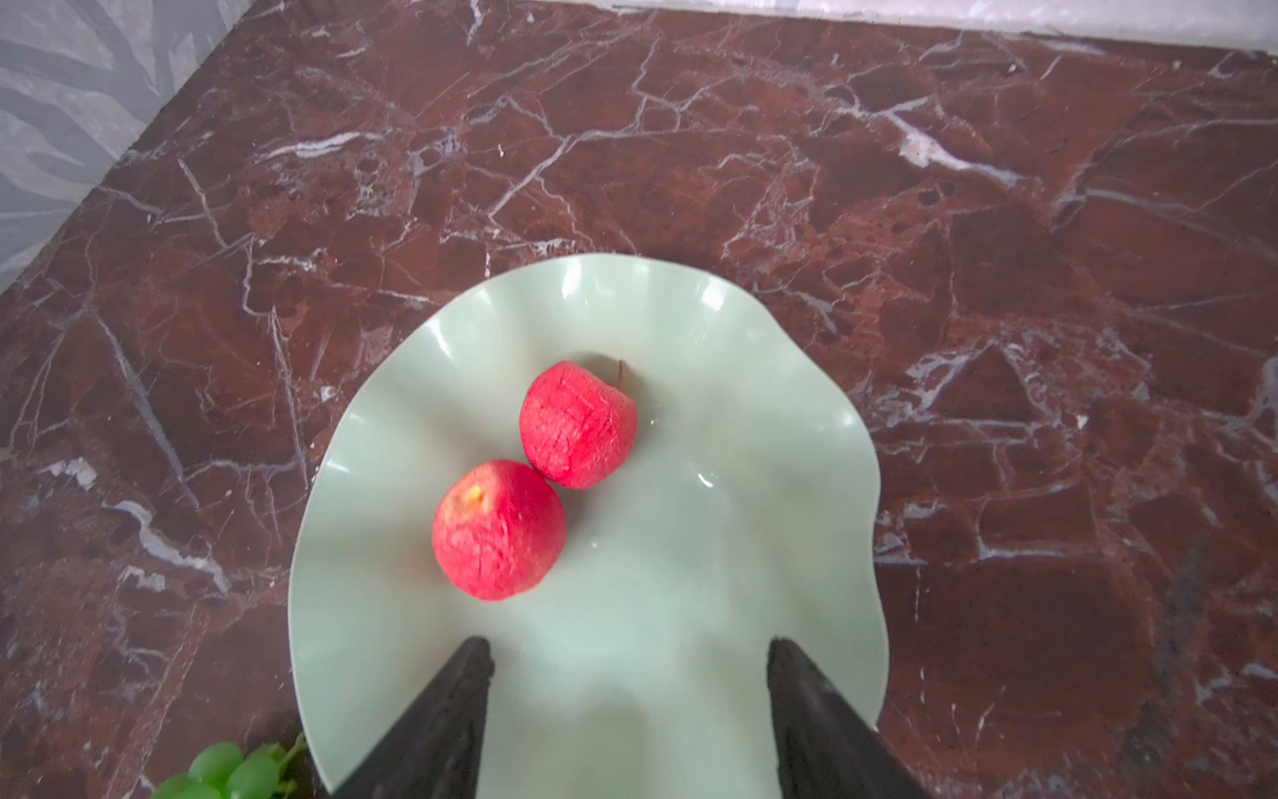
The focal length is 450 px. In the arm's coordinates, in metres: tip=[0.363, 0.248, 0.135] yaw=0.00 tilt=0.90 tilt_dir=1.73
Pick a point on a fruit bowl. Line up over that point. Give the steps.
Fruit bowl: pixel (716, 553)
Where the gripper would land: (670, 633)
Error right in the picture ~ 0.022 m
Error up in the picture ~ 0.031 m
Picture right, in the arm's axes = (cos(yaw), sin(yaw)) = (cos(0.00), sin(0.00)) = (1.000, 0.000)
Picture up, in the arm's axes = (-sin(yaw), cos(yaw)) = (0.000, 1.000)
Move = error right * picture right + error up * picture up = 0.022 * (1.000, 0.000) + 0.031 * (0.000, 1.000) = (0.022, 0.031) m
Target = tip + move = (0.363, 0.248) + (0.022, 0.031) = (0.385, 0.279) m
Distance to move = sqrt(0.022**2 + 0.031**2) = 0.038 m
Already lined up (within 0.02 m)? 0.038 >= 0.02, so no
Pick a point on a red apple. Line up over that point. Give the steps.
Red apple: pixel (499, 531)
Where the gripper would land: (670, 633)
Error right in the picture ~ -0.062 m
Error up in the picture ~ 0.037 m
Picture right, in the arm's axes = (cos(yaw), sin(yaw)) = (cos(0.00), sin(0.00)) = (1.000, 0.000)
Picture up, in the arm's axes = (-sin(yaw), cos(yaw)) = (0.000, 1.000)
Move = error right * picture right + error up * picture up = -0.062 * (1.000, 0.000) + 0.037 * (0.000, 1.000) = (-0.062, 0.037) m
Target = tip + move = (0.363, 0.248) + (-0.062, 0.037) = (0.301, 0.285) m
Distance to move = sqrt((-0.062)**2 + 0.037**2) = 0.072 m
Already lined up (within 0.02 m)? 0.072 >= 0.02, so no
